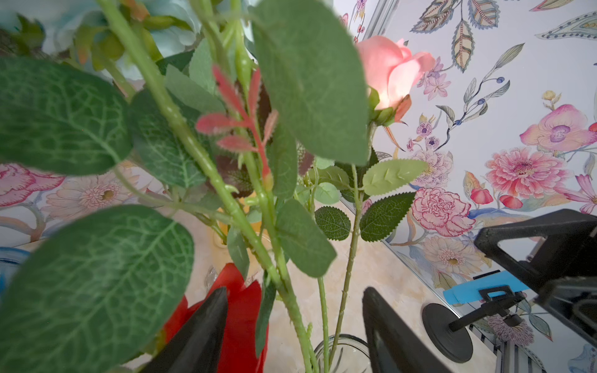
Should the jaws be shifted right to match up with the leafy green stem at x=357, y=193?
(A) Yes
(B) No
(A)
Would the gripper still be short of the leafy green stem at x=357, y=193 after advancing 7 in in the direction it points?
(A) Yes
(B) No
(B)
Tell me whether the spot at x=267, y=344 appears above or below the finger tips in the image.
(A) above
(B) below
(B)
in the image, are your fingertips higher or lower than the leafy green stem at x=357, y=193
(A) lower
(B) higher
(A)
